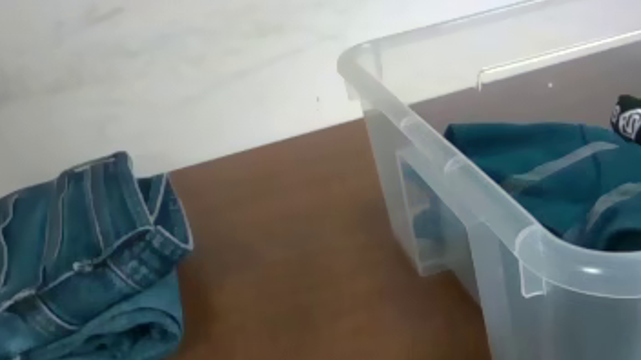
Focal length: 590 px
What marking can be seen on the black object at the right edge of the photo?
White lettering or a white design
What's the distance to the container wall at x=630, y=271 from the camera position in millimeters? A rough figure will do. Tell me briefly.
Estimated at 170 mm.
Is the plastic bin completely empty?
No, there is fabric in it.
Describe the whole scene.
A folded pile of blue denim sits on a brown surface at the left. On the right is a clear plastic bin holding teal fabric with lighter stripes, with part of a black object showing at the edge. A pale, whitish surface fills the background.
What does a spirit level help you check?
Whether a surface is level or upright
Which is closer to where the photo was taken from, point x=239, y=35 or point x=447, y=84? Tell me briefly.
Point x=447, y=84 is closer.
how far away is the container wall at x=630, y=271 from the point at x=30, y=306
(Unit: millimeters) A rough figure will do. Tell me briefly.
317 mm or so.
